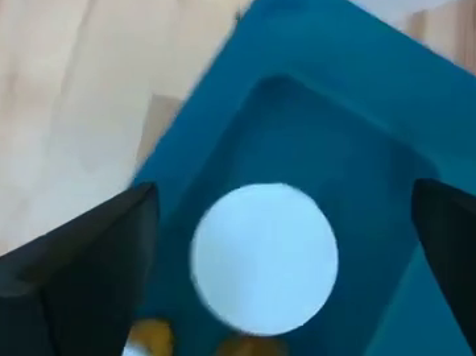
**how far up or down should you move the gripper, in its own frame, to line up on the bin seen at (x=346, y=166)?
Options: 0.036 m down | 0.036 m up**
0.036 m down

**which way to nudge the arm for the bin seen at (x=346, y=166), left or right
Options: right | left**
right

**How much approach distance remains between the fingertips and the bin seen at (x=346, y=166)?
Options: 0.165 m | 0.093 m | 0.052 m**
0.093 m

